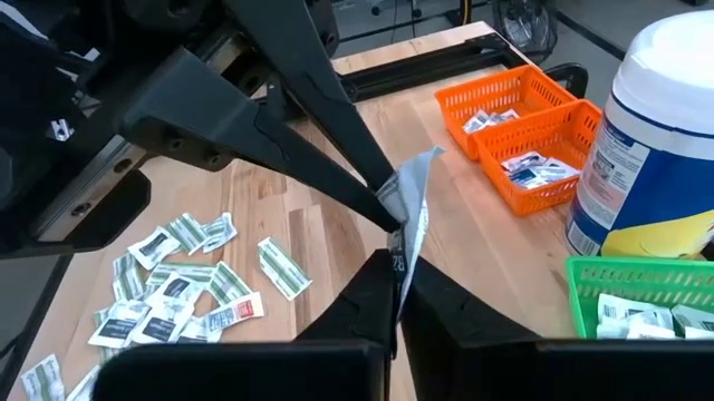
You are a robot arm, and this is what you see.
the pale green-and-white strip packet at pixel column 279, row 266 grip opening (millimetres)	32
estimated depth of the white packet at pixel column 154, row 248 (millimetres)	482
